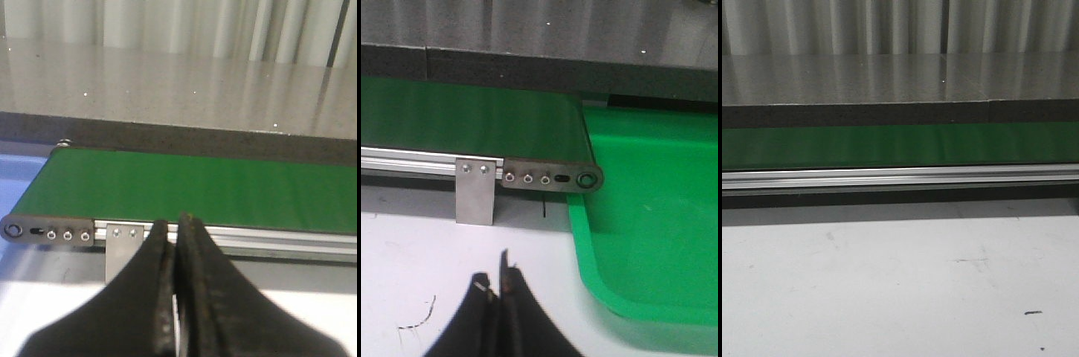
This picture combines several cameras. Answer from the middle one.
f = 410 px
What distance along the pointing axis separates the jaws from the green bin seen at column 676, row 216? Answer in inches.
10.2
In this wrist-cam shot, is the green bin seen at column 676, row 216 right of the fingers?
yes
